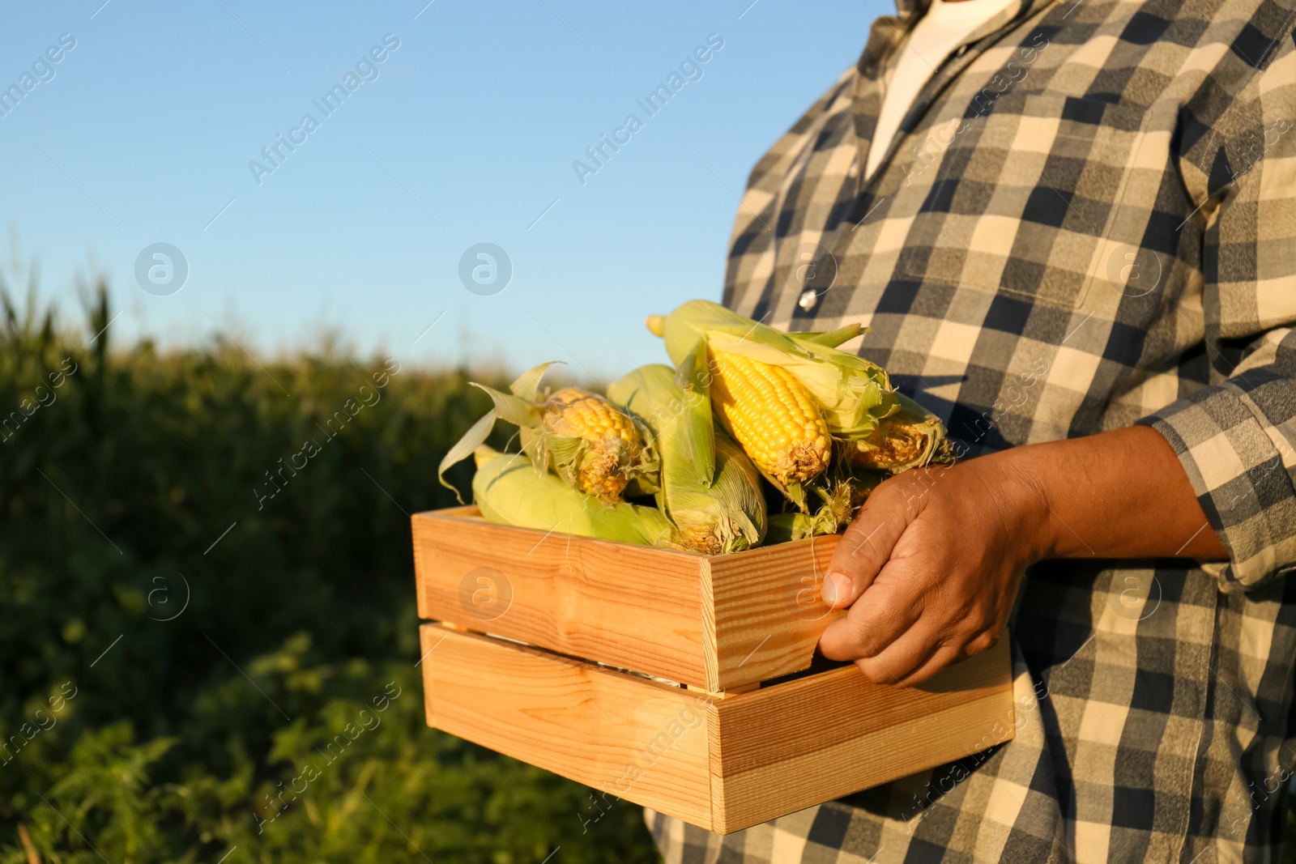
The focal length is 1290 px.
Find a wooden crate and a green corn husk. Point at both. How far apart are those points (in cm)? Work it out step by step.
Wooden crate: pixel (708, 658), depth ≈ 64.9 cm
Green corn husk: pixel (840, 397), depth ≈ 69.8 cm
Gap across the image ≈ 15.2 cm
Depth gap = 69.8 − 64.9 = 4.9 cm
Total distance = √(gap across the image² + depth gap²) = √(15.2² + 4.9²) = 16.0 cm
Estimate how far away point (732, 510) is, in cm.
68.2
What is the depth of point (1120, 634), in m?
0.797
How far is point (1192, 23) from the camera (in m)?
0.816
